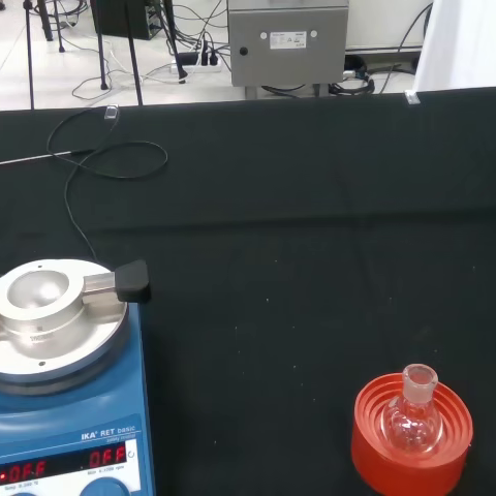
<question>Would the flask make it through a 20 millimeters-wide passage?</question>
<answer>no</answer>
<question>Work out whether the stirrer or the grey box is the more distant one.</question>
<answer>the grey box</answer>
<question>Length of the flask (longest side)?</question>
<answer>73 millimeters</answer>
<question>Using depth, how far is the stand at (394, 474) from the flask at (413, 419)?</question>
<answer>46 millimeters</answer>
